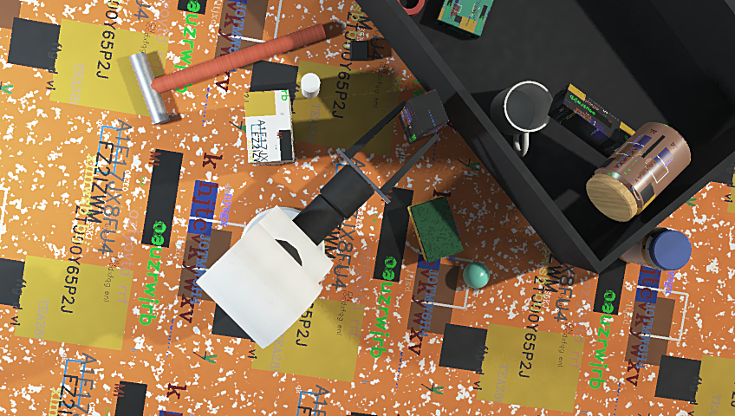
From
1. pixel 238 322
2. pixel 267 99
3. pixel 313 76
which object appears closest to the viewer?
pixel 238 322

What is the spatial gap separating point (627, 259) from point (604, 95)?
0.892ft

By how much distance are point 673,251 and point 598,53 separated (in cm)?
35.2

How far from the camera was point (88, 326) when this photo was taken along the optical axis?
3.880 ft

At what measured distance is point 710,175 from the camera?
3.540ft

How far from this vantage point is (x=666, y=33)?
123.8 centimetres

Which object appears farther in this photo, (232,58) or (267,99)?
(232,58)

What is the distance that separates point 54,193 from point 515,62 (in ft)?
2.512

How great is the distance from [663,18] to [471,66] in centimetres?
33.4

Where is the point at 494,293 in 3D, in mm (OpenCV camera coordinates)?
(210, 141, 1233)

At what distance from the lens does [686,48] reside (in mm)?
1239

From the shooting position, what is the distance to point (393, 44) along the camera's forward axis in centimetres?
117.8

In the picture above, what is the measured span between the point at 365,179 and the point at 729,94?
0.639 metres

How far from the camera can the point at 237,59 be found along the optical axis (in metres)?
1.162

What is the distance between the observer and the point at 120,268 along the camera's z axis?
118.3 centimetres

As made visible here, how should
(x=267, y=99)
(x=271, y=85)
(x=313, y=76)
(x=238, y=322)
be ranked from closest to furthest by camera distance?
(x=238, y=322) < (x=267, y=99) < (x=313, y=76) < (x=271, y=85)

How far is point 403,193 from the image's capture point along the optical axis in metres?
1.215

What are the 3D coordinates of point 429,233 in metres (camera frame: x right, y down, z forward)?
(0.098, 0.041, 1.183)

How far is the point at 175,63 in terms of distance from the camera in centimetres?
117.9

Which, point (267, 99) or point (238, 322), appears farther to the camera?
point (267, 99)

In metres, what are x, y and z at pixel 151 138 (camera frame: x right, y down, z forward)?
(-0.342, -0.110, 1.180)

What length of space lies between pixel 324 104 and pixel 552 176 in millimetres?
393
